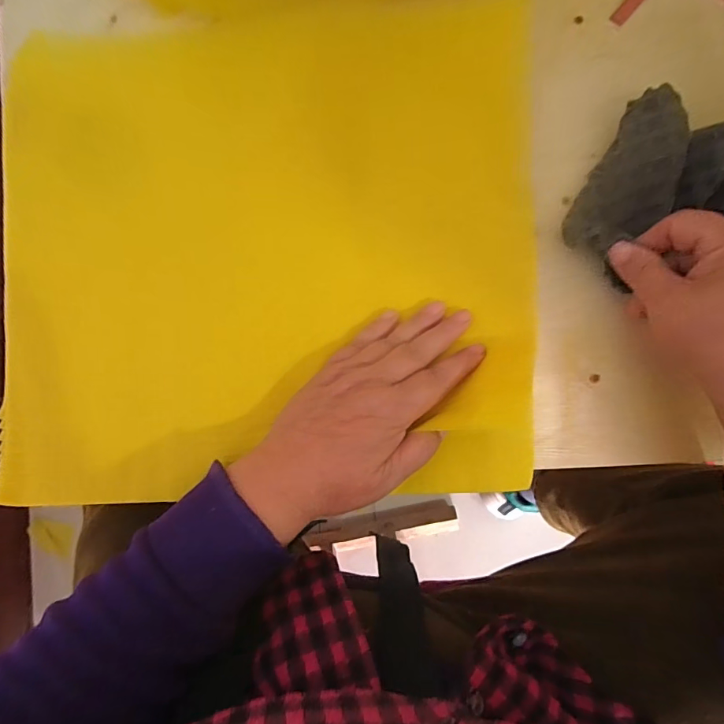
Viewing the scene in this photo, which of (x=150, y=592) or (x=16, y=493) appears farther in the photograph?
(x=16, y=493)

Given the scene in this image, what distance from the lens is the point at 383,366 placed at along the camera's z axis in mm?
267

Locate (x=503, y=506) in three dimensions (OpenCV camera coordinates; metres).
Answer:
(0.206, 0.214, 0.630)

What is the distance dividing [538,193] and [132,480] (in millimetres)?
346

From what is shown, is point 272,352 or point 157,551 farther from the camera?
point 272,352

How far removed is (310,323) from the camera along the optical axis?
0.982 feet

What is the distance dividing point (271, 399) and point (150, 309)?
107 mm

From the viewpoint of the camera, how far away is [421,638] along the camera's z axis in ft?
0.915

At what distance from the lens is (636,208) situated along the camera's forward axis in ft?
0.958

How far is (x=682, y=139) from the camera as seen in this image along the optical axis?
0.279 meters

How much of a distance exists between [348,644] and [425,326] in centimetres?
19.4

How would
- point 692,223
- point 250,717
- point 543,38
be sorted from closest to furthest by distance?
point 250,717 → point 692,223 → point 543,38

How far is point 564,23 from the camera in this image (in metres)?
0.336

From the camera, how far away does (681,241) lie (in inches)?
10.20

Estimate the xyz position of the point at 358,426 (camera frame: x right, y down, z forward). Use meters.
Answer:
(-0.002, 0.037, 0.242)

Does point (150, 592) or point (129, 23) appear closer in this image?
point (150, 592)

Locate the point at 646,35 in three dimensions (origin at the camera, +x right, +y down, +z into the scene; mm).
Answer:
(201, -228, 329)

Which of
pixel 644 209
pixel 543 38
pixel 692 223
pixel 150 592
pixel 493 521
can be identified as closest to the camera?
pixel 150 592

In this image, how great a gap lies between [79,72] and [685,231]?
0.408 metres

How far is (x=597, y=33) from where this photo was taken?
0.332m

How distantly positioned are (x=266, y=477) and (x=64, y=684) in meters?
0.130

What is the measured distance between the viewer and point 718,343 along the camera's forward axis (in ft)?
0.767

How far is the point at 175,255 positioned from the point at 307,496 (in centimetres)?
19.1
